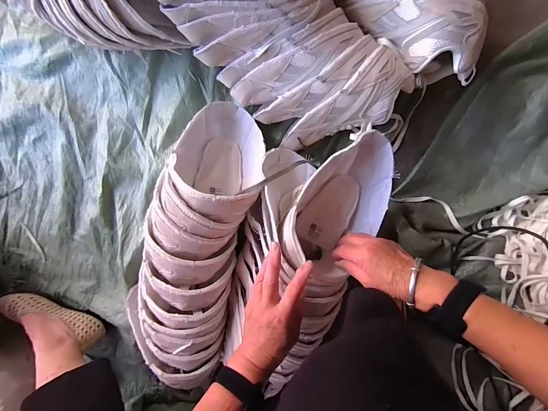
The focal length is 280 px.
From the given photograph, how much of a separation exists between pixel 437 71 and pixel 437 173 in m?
0.176

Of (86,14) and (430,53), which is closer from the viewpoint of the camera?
(430,53)

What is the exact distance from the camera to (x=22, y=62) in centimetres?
57.6

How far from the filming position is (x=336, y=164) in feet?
1.313

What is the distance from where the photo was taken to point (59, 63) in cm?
56.8

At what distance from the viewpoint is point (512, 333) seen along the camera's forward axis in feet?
0.872

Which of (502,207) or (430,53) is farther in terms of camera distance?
(502,207)

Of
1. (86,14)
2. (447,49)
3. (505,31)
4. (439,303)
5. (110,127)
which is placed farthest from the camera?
(110,127)

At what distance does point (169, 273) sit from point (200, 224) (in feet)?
0.346

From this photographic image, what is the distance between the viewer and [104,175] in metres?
0.581

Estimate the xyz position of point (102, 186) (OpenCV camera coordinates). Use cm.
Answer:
(-36.5, -4.0, 58.5)

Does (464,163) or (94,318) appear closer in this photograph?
(464,163)

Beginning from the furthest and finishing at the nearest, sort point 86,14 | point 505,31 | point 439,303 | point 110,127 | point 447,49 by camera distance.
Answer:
point 110,127 > point 505,31 > point 86,14 > point 447,49 > point 439,303

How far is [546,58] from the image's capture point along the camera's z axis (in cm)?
46.8

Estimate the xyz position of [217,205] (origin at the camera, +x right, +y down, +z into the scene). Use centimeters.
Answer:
(-8.2, 0.0, 39.8)

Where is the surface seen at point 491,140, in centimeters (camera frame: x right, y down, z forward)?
(40.0, -12.0, 50.7)

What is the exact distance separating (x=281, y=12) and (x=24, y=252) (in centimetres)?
72.4

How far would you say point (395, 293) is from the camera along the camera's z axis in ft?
1.103

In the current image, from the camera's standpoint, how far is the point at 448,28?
361 mm

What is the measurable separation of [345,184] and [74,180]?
57.2 centimetres

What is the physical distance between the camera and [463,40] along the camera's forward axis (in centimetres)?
36.6

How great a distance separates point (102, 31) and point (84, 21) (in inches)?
1.09

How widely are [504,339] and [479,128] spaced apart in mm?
385
